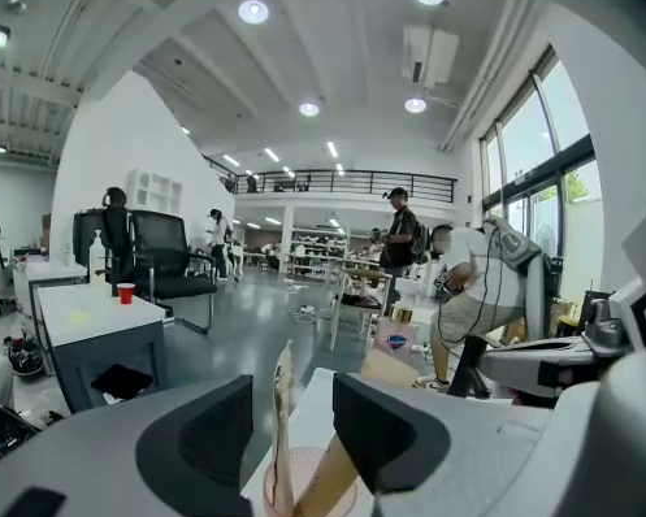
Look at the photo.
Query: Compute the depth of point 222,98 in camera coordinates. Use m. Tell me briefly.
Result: The estimated depth of point 222,98 from the camera is 4.8 m.
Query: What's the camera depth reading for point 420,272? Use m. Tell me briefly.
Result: Along the camera's viewing axis, point 420,272 is 6.5 m out.
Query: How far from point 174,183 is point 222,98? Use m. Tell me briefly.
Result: The actual distance between point 222,98 and point 174,183 is close to 4.2 m.
